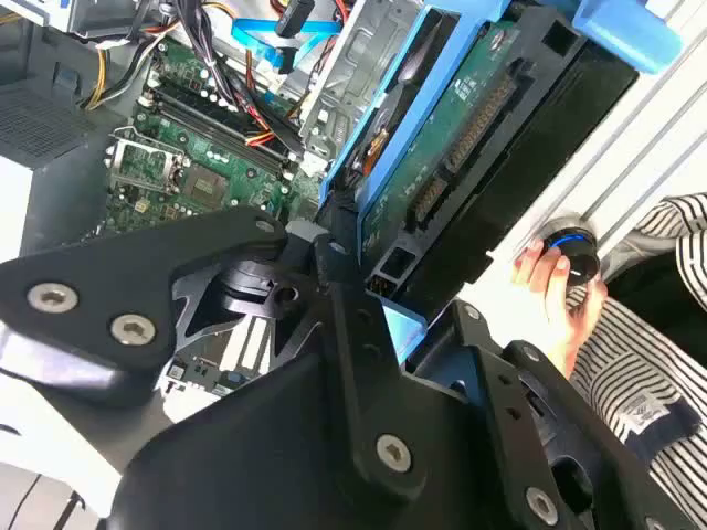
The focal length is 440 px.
(1) The point at [282, 458] or the point at [201, 303]: which one is farther away from the camera?
Solution: point at [201, 303]
(2) how far the point at [61, 48] from the point at [59, 417]
Answer in mm. Number only.
Solution: 479
(3) Which one is closer to the lens, the point at [61, 48] or the point at [496, 405], in this image?
Solution: point at [496, 405]
(4) Estimate how far from the lens the point at [593, 424] is. Answer in mm. Number only.
Solution: 98
(5) What's the camera's distance to the point at [59, 417]? Answer in mm. Number only.
Solution: 59
(6) What's the range from the camera to the point at [128, 394]? Answer in mm. Number only.
Solution: 62
